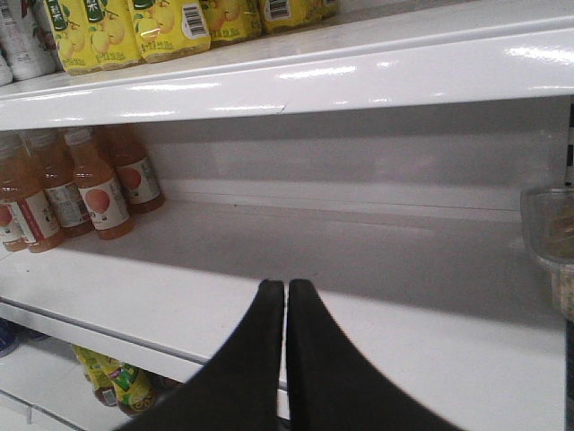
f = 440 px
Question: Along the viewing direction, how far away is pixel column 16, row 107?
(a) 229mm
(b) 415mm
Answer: (b)

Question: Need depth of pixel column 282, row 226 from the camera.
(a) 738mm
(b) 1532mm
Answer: (a)

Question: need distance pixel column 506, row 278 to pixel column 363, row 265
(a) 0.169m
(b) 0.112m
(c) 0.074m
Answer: (a)

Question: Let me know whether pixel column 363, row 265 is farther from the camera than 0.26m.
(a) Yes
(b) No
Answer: (a)

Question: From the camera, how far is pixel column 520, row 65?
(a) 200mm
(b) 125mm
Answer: (a)

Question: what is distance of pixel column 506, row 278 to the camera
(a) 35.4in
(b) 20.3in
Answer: (b)

